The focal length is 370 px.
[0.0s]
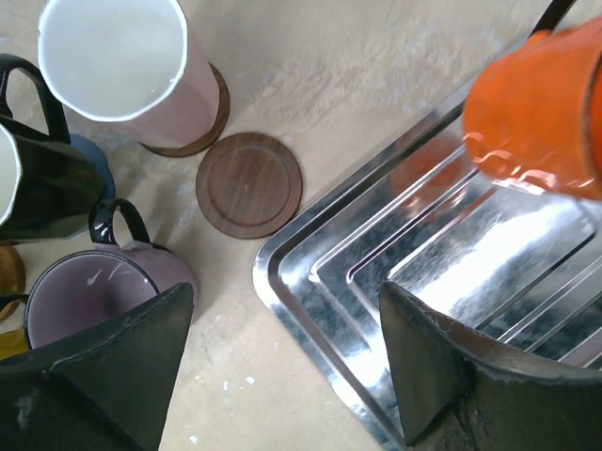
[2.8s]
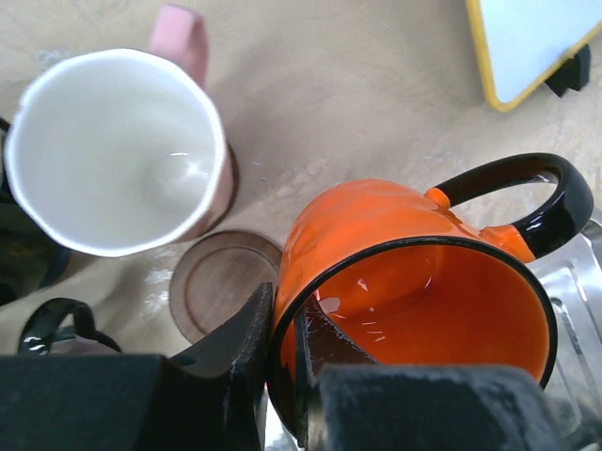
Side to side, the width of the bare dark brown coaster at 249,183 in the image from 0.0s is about 90 mm.
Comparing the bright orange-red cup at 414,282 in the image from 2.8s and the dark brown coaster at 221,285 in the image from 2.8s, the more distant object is the dark brown coaster.
